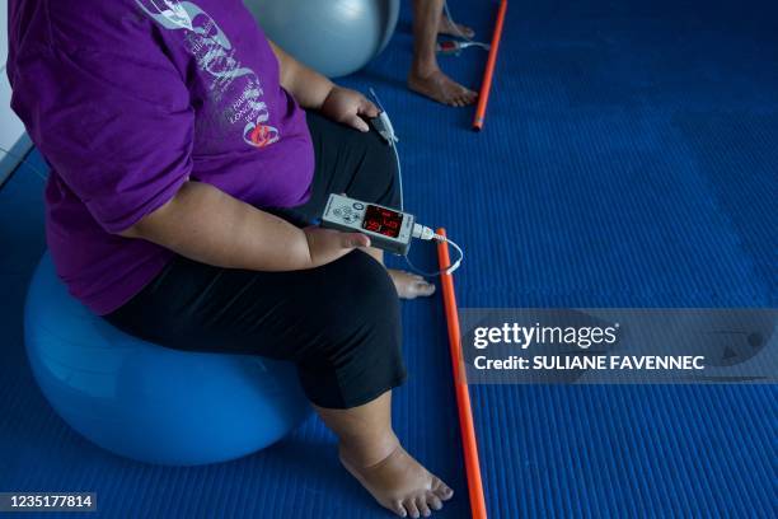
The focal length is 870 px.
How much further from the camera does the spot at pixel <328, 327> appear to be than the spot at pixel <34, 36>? About 0.9 feet
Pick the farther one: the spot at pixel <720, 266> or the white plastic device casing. The spot at pixel <720, 266>
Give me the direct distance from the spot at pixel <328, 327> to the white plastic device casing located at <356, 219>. About 0.7 feet
